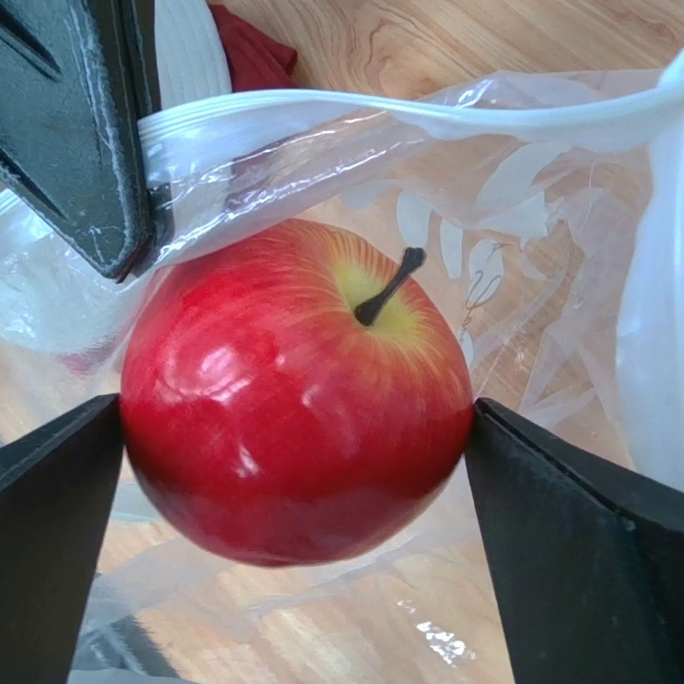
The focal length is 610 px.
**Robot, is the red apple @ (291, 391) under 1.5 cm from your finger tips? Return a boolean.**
False

